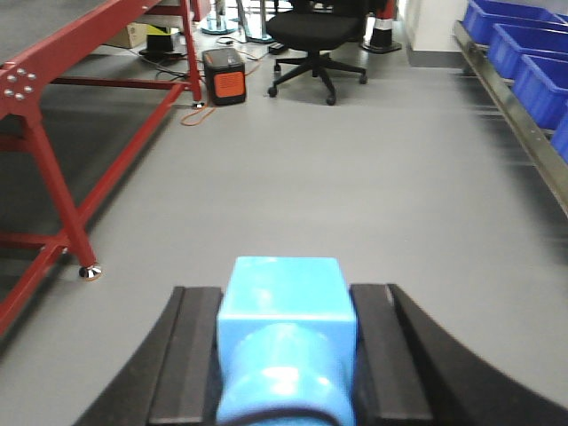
Seen from the camera, point [480, 138] lies further off than the block at pixel [286, 332] by about two hundred seventeen centimetres.
Measured from the camera, point [323, 390] is eight centimetres away.
Between point [386, 53] and point [509, 169], the nearer to the camera turns out to be point [509, 169].
Between point [432, 192] and point [116, 96], the one closer to the camera is point [432, 192].
The camera's distance to point [251, 74] comes out to two hundred ninety-five centimetres.
The distance from the block at pixel [286, 332] to point [480, 138] is two hundred forty-two centimetres.
